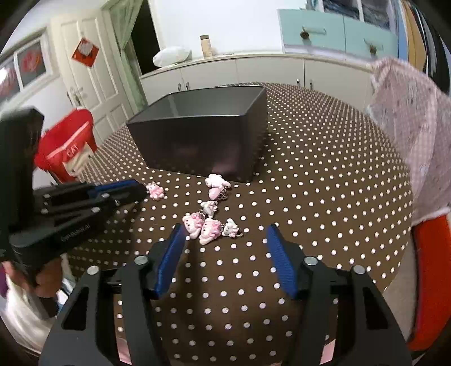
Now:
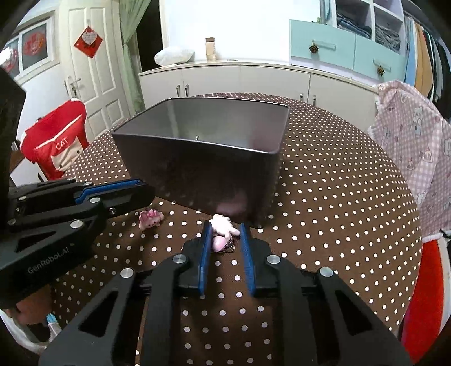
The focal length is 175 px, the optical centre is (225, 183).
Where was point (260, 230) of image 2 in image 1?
[248, 184]
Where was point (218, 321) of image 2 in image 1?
[213, 256]
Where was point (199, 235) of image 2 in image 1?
[198, 192]
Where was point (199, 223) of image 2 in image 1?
[199, 183]
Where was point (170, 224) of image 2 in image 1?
[177, 187]
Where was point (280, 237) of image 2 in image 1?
[264, 188]
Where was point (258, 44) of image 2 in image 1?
[252, 36]
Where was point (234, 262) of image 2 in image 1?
[227, 208]
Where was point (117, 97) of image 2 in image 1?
[120, 102]
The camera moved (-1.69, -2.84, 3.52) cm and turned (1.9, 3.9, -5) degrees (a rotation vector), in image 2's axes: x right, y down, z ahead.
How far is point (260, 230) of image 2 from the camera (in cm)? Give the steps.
In image 1: (248, 184)
Lens distortion: small
With the camera's turn undone = (248, 184) rotated by (-1.9, -3.9, 5) degrees = (236, 191)
Parallax in y = 191 - 230 = -39 px
Pixels from centre = 191 - 183 = 8 px
Depth = (focal length * move down - pixels from centre * move ahead) / parallax = (175 * (-2.84) - 8 * 3.52) / (-39) = (-497 - 28.16) / (-39) = -525.16 / (-39) = 13.5 cm
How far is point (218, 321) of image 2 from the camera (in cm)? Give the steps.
In image 1: (213, 256)
Lens distortion: too large to triangulate
Estimated depth ≈ 8.1 cm
